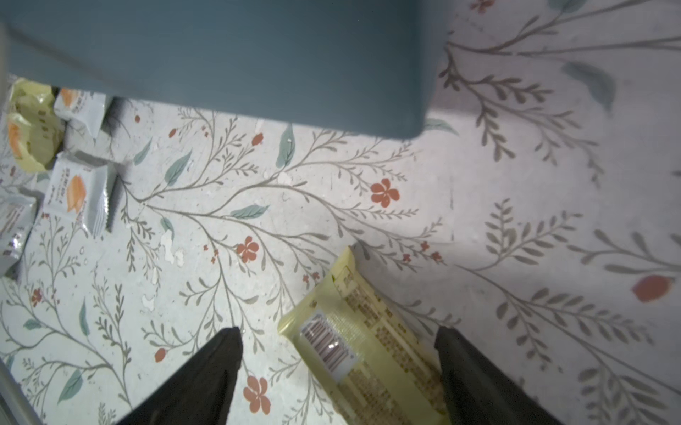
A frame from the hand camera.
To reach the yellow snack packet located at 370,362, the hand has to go right.
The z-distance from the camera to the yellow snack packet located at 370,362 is 9.7 cm.
